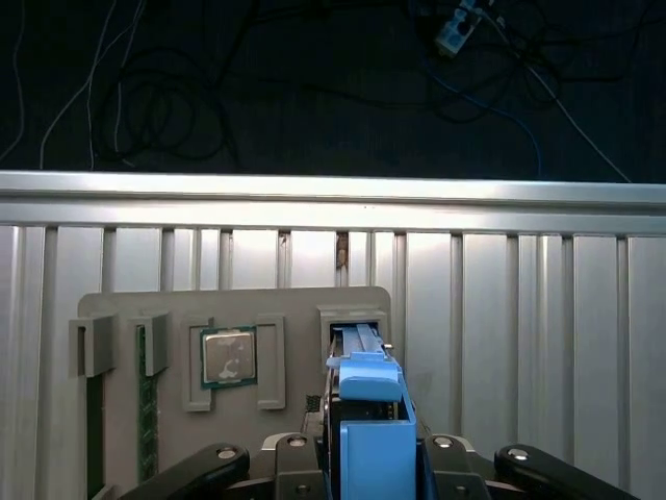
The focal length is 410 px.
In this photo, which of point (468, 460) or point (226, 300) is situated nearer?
point (468, 460)

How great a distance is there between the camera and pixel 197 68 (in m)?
1.14

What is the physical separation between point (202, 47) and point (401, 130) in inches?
23.66

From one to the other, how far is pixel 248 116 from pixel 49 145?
0.56 metres

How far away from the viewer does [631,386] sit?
0.946 feet

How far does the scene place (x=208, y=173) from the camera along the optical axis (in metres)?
1.13

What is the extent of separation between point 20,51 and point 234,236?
1296 mm

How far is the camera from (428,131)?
45.22 inches

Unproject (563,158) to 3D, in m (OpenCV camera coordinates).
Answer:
(0.653, -0.273, 1.155)

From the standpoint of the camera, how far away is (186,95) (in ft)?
3.72

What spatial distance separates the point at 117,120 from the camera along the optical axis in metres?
1.13

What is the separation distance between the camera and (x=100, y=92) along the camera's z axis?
3.714ft

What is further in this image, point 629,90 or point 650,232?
point 629,90

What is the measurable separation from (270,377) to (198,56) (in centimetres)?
112.7

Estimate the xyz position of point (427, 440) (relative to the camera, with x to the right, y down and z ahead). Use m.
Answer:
(0.026, 0.052, 0.114)

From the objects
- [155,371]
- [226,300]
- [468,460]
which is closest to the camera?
[468,460]

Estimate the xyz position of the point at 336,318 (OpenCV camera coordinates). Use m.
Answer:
(0.002, 0.034, 0.226)

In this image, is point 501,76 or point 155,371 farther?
point 501,76

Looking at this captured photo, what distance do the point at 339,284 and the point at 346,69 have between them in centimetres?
101.5

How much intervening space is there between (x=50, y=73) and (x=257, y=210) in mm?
1218

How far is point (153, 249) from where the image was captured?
282 mm

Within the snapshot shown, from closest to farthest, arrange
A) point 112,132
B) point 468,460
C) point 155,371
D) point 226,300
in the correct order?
1. point 468,460
2. point 155,371
3. point 226,300
4. point 112,132

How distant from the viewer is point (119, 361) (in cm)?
26.8
